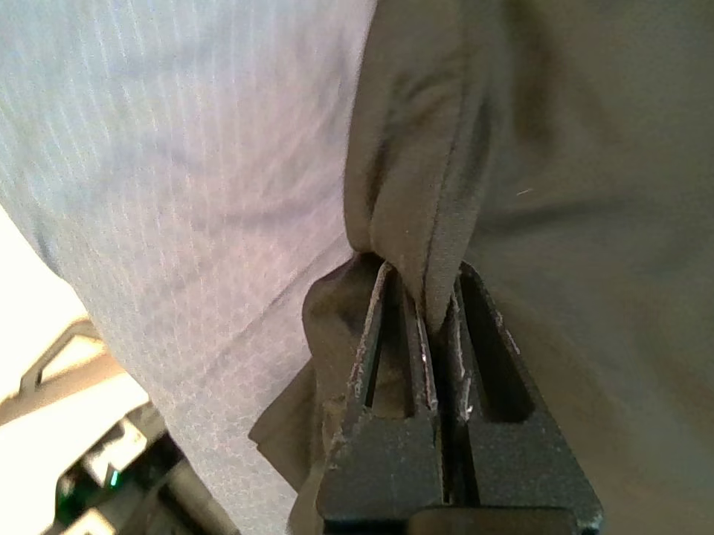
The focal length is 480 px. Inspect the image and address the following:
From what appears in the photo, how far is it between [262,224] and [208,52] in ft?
0.198

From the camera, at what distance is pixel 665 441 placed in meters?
0.148

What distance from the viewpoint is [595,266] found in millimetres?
143

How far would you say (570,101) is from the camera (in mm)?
134

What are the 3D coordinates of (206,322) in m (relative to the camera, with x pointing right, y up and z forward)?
(-0.058, -0.021, 0.190)

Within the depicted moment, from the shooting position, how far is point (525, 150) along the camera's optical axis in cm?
13.9

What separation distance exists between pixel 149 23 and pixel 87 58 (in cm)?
3.0

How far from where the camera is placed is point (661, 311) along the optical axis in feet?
0.465

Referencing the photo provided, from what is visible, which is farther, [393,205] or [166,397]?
[166,397]

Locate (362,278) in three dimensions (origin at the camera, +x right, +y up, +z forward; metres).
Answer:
(0.002, -0.003, 0.152)

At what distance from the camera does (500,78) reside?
0.448ft

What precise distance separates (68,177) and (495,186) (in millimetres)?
165

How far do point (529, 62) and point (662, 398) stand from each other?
0.113 meters

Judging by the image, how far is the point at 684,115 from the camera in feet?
0.419

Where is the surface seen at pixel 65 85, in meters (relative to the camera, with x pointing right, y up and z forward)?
(-0.108, 0.068, 0.185)

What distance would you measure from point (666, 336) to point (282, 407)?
5.27 inches

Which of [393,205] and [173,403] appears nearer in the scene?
[393,205]

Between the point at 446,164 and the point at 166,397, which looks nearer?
the point at 446,164

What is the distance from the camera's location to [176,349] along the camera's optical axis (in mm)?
200

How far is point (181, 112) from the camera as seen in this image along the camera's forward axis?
17.2cm
